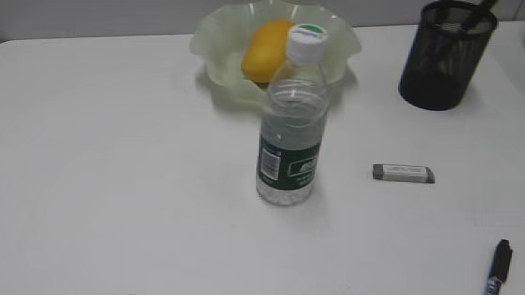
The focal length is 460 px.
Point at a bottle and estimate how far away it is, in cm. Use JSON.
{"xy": [297, 102], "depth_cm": 37.6}
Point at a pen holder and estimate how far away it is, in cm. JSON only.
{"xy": [446, 50], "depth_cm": 50.6}
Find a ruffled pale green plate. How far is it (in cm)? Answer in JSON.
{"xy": [222, 36], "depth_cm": 62.1}
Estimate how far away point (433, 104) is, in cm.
55.6
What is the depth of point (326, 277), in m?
0.41
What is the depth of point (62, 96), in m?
0.59
